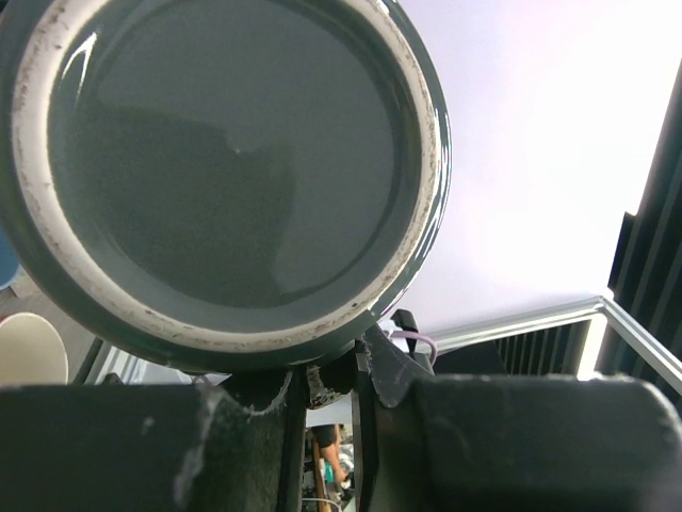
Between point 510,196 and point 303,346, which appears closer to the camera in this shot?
point 303,346

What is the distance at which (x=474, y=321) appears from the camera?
89.6cm

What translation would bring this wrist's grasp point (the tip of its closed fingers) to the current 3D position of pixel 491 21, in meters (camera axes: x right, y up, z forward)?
(0.217, 0.356, 0.443)

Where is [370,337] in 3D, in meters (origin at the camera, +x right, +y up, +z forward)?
(0.007, -0.020, 0.106)

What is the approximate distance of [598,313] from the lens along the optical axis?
0.89m

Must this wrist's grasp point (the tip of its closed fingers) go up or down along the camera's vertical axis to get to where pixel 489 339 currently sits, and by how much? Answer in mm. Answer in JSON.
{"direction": "down", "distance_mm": 158}

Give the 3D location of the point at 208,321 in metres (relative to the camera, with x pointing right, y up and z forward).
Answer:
(-0.024, -0.011, 0.075)

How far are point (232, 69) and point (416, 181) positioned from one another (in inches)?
1.51

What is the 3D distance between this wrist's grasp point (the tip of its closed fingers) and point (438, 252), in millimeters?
669

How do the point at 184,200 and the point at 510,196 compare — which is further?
the point at 510,196

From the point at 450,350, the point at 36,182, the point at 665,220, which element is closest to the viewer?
the point at 36,182

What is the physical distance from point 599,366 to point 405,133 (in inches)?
127.40

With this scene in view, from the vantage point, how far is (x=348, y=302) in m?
0.08

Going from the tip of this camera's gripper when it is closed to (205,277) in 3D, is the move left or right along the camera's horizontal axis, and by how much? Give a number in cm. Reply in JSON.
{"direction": "left", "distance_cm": 2.2}

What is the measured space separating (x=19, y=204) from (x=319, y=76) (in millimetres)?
52

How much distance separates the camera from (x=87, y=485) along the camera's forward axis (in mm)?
29

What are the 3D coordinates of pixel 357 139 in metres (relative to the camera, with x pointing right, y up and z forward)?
(0.003, 0.022, 0.078)

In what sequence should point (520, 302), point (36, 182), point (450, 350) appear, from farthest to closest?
point (450, 350) → point (520, 302) → point (36, 182)

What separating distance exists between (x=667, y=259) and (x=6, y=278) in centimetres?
262.0

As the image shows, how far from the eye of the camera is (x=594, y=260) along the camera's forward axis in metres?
0.84

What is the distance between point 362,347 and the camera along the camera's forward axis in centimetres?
10.0

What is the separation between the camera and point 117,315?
7.0cm

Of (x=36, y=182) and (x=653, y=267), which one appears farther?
(x=653, y=267)

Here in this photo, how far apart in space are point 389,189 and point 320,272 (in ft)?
0.07

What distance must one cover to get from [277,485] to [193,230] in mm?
45

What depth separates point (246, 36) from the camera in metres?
0.07

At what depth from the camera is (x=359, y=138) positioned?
0.255 feet
